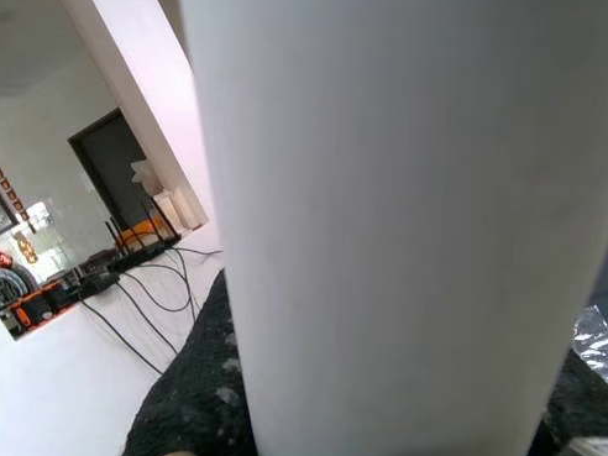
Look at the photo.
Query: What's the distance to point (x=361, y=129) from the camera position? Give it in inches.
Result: About 1.7 in.
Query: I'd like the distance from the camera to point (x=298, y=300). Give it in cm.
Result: It's about 5.3 cm away.
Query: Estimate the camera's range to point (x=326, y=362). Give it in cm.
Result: 5.6 cm.
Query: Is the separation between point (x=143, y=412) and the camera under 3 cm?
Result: No.
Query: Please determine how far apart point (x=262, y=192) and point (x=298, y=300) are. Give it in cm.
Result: The distance is about 1.2 cm.
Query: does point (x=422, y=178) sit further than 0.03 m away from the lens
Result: Yes.
